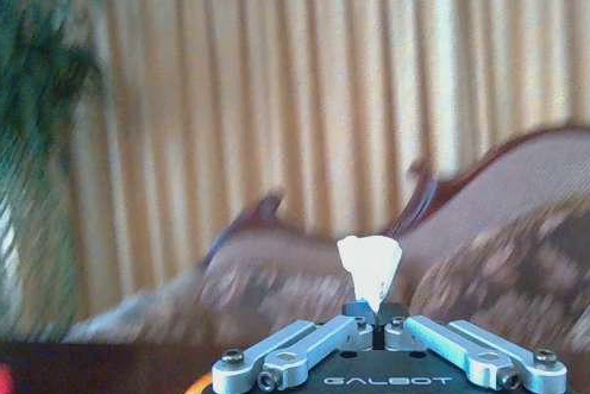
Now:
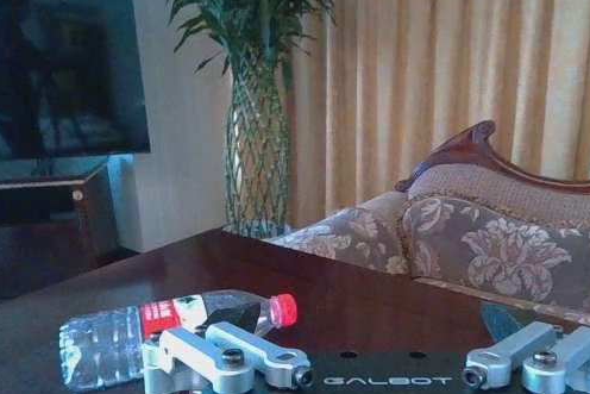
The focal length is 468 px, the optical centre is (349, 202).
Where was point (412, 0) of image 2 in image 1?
[195, 87]
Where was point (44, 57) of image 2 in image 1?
out of view
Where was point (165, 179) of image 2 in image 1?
out of view
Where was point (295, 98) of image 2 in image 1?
[79, 188]
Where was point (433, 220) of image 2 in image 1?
[231, 292]
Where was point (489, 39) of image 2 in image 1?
[271, 120]
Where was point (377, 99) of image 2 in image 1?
[171, 182]
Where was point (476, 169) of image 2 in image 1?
[269, 237]
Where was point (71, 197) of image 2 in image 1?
out of view
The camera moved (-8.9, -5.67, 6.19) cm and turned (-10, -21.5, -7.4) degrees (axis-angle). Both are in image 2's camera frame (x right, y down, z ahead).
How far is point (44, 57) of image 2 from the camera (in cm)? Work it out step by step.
Match in image 1: out of view, so can't triangulate
Depth ≈ 203.1 cm
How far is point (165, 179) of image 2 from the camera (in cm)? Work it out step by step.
Match in image 1: out of view, so can't triangulate
Depth ≈ 270.9 cm
